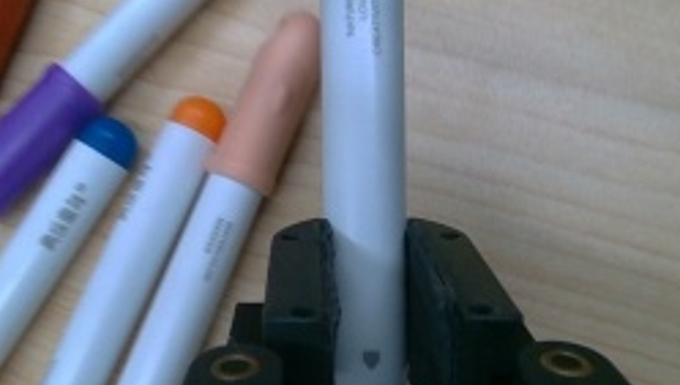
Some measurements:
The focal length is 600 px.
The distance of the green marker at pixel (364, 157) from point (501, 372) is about 1.7 inches.
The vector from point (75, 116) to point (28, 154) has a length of 0.6 inches.
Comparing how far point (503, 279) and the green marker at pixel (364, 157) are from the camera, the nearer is the green marker at pixel (364, 157).
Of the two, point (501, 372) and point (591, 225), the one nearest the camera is point (501, 372).
